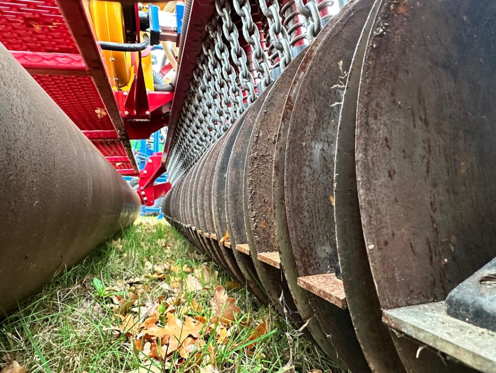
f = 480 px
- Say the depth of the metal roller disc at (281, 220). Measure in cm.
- about 72.9cm
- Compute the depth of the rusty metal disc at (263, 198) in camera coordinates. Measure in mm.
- about 827mm
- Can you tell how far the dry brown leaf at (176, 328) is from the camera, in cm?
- about 94.9cm
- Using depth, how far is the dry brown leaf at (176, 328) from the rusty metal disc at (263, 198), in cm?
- about 33.2cm
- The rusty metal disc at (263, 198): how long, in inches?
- about 17.7in
